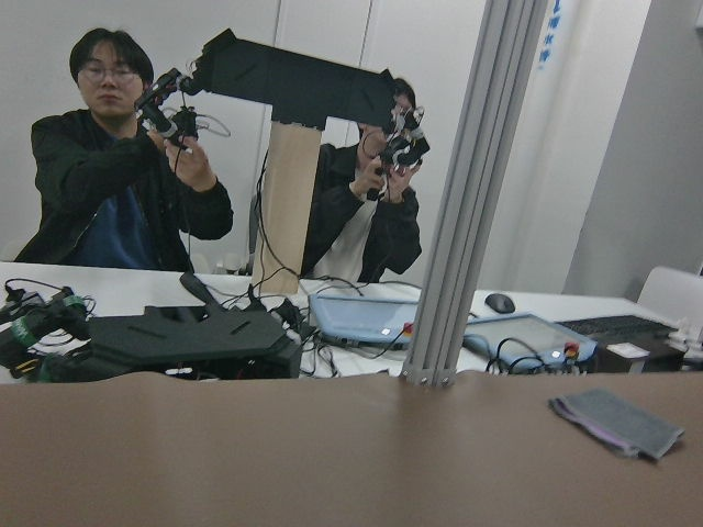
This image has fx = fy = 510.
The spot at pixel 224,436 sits 0.496 meters from the camera.
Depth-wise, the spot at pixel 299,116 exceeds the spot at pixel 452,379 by 0.453 meters.
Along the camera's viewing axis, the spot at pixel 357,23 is 2.441 meters out.
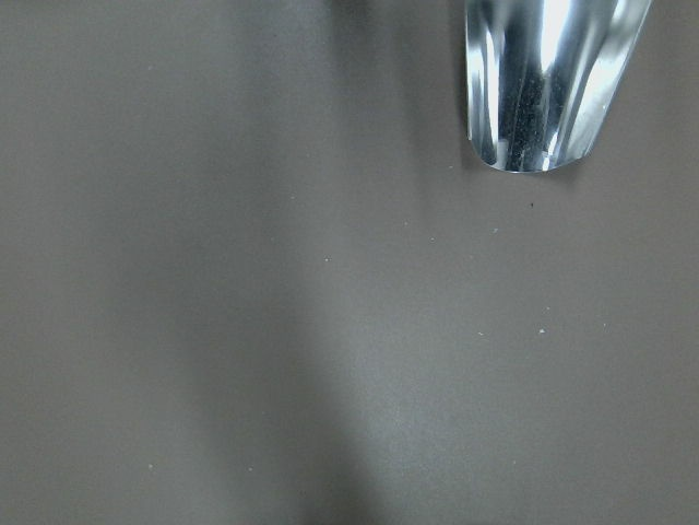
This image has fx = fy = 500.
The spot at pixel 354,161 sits 0.309 meters from the camera.
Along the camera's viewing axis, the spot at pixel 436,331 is 0.319 meters out.
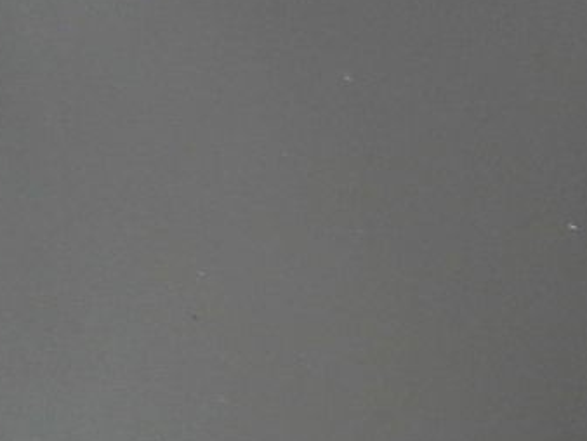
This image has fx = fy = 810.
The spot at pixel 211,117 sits 0.354 meters from the camera.
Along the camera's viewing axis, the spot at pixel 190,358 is 0.354 meters out.
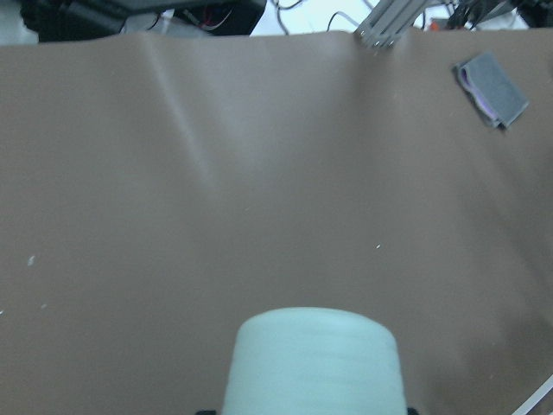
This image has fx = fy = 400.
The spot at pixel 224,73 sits 0.421 meters from the camera.
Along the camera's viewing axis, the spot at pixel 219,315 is 0.342 meters out.
